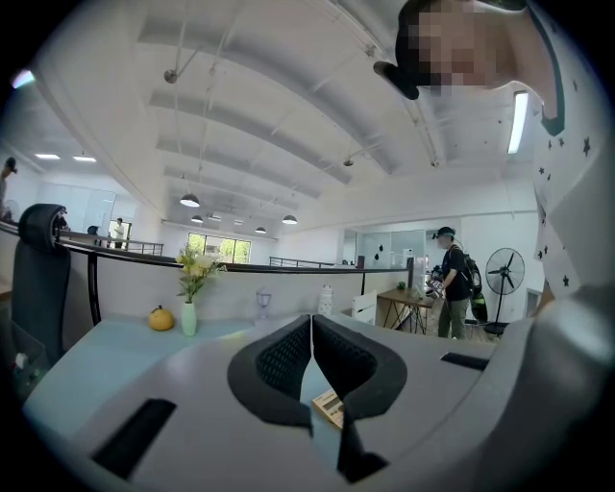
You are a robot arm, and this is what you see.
<question>In the actual world, pixel (382, 281) is how far from pixel (428, 266) (cm)? Digits only.</question>
<answer>382</answer>
<question>Find the distance between pixel (393, 258) and pixel (391, 147). Report lengths in cm. Digits only.</question>
<answer>357</answer>
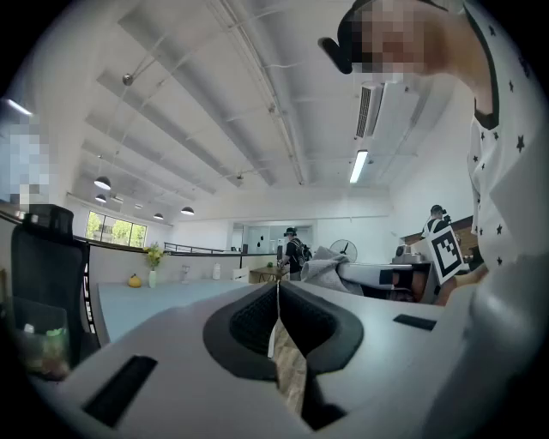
<question>In the actual world, the cloth at (327, 267) is how far from pixel (291, 160) (cm)? Digits only.</question>
<answer>345</answer>
<question>Find the distance between pixel (209, 239) and pixel (387, 195). Report lengths in cm. Digits only.</question>
<answer>687</answer>
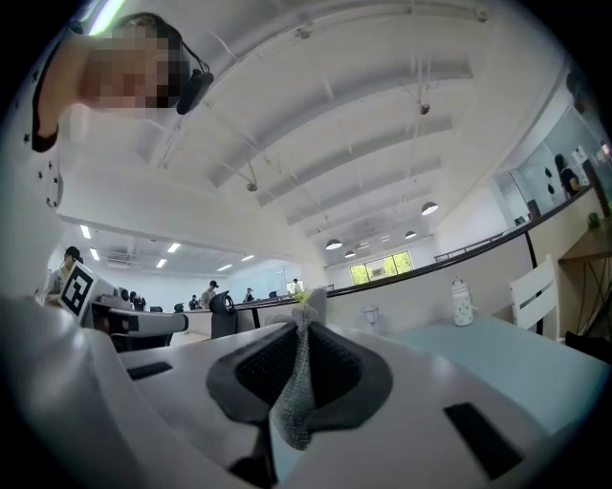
<question>In the actual world, pixel (273, 192) is how far from pixel (260, 281) (cm)? Digits only.</question>
<answer>359</answer>
<question>Find the distance between pixel (419, 165) and pixel (427, 255). Report lengths in cm. Digits only.</question>
<answer>315</answer>
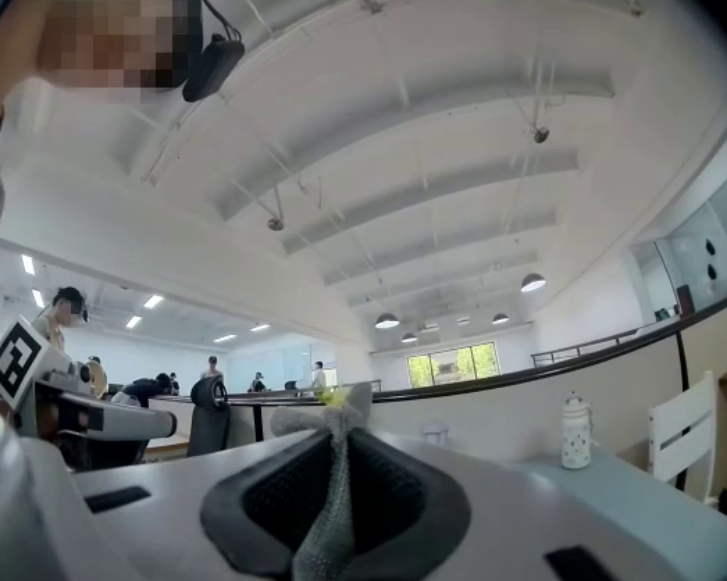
<question>In the actual world, pixel (439, 160) is how far from pixel (237, 330) (cm)? Digits only.</question>
<answer>623</answer>
<question>Find the distance between pixel (445, 392) and pixel (512, 196). Report lengths in cm. Digits only.</question>
<answer>422</answer>
